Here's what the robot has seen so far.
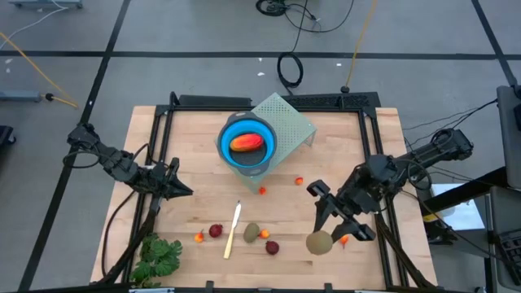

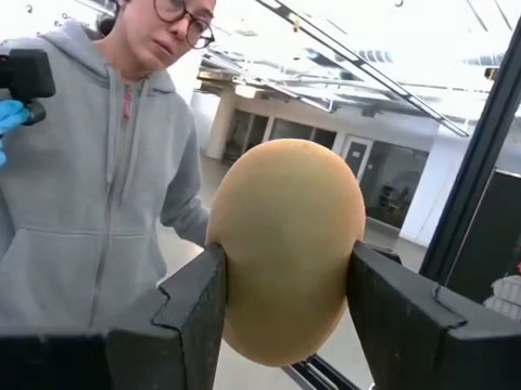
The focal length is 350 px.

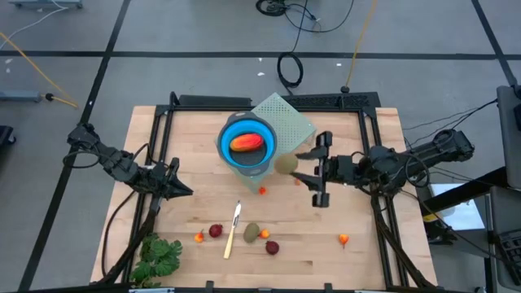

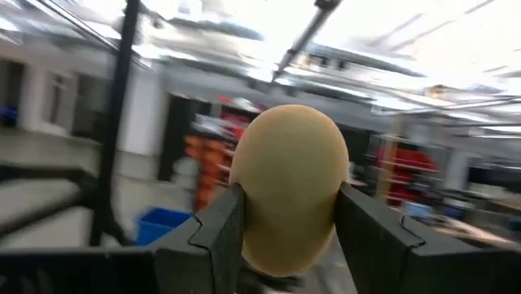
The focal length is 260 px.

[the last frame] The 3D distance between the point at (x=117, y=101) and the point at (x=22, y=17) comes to 5.5 m.
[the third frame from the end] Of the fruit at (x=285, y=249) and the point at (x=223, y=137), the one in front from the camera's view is the fruit at (x=285, y=249).
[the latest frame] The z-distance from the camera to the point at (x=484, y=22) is 3.1 m.
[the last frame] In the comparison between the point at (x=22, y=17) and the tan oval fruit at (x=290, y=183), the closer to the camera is the tan oval fruit at (x=290, y=183).
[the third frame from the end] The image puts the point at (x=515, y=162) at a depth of 4.5 m.
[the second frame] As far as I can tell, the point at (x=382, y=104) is 5.4 m from the camera.
